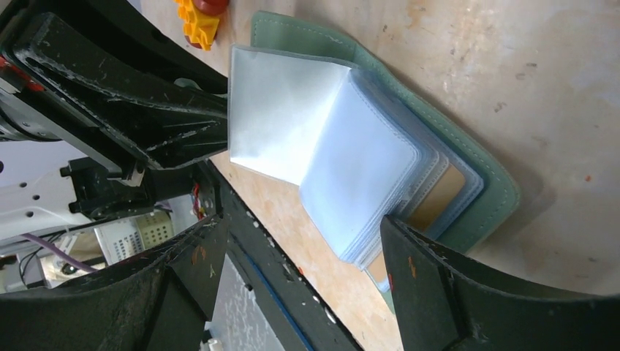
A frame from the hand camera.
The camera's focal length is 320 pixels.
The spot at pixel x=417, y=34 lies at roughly 12.6 centimetres from the camera.
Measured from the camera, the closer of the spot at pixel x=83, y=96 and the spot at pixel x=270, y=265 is the spot at pixel x=83, y=96.
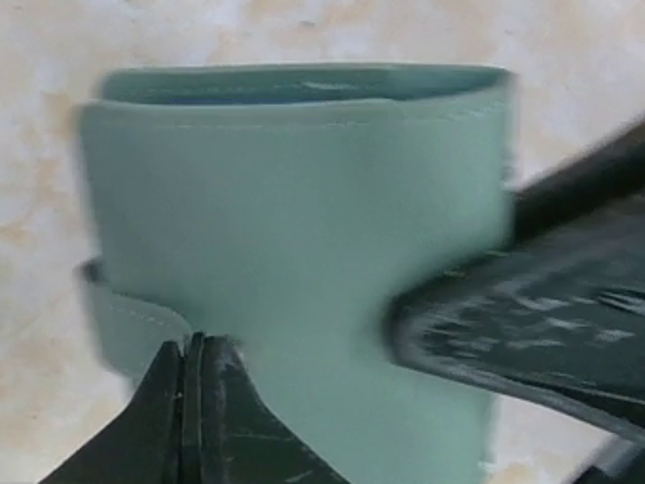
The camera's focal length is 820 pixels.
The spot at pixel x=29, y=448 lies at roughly 31.6 centimetres from the camera.
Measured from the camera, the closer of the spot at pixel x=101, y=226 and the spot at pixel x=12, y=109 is the spot at pixel x=101, y=226.
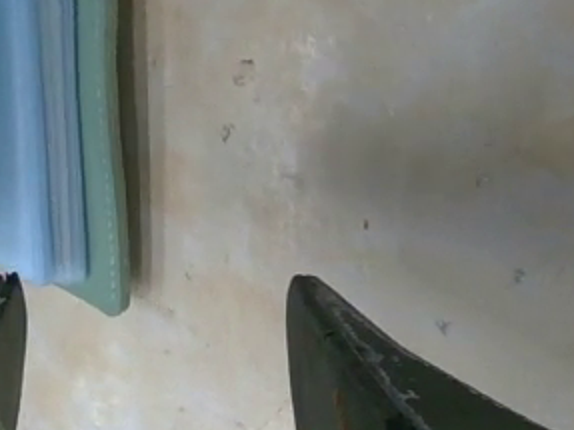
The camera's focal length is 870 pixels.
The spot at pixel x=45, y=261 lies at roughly 18.8 centimetres from the camera.
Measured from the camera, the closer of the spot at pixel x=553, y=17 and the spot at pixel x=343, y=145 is the spot at pixel x=553, y=17.
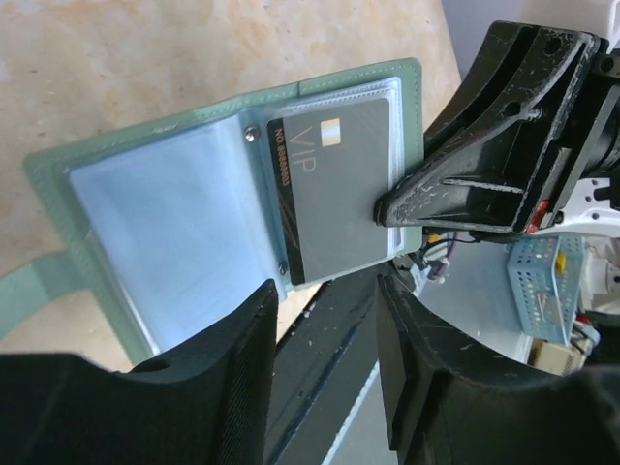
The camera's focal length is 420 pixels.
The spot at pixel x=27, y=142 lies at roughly 21.3 centimetres from the camera.
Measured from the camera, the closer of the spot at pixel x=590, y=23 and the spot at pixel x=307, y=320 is the spot at pixel x=590, y=23.
